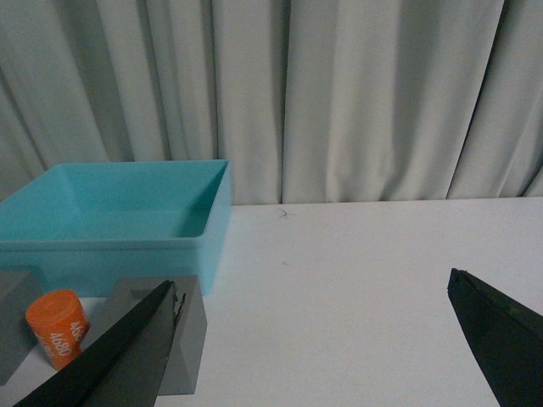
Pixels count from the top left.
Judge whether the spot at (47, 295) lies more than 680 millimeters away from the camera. Nope
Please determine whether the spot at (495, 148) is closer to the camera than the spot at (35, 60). Nope
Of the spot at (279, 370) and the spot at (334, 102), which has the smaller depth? The spot at (279, 370)
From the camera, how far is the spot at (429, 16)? About 492 millimeters
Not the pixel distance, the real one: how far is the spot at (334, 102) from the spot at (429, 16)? About 179 millimeters
